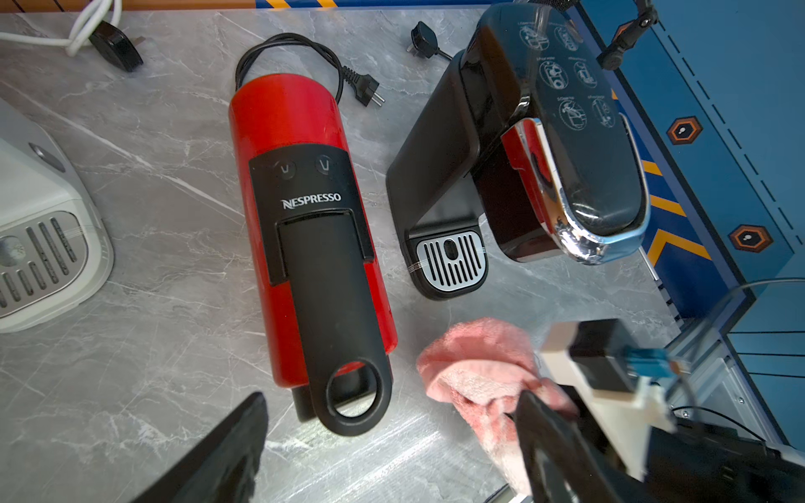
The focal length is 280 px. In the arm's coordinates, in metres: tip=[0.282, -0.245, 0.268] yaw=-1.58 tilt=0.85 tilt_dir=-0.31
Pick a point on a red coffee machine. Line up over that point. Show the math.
Red coffee machine: at (287, 122)
Spot straight below the gripper: (359, 386)
Offset right in the picture ≈ -0.051 m
Offset up in the picture ≈ 0.143 m
Picture right, in the arm's axes = (cos(yaw), sin(yaw)) = (cos(-1.58), sin(-1.58)) = (-0.009, -1.000)
Picture up, in the arm's axes = (-sin(yaw), cos(yaw)) = (1.000, -0.009)
Move = offset right × picture right + offset up × picture up = -0.051 × (-0.009, -1.000) + 0.143 × (1.000, -0.009) = (0.143, 0.050) m
New position = tip + move = (0.282, -0.245) + (0.143, 0.050) = (0.425, -0.195) m
Length of the move = √(0.143² + 0.050²) = 0.151 m
Lined up to begin with (within 0.02 m)? 0.151 ≥ 0.02, so no
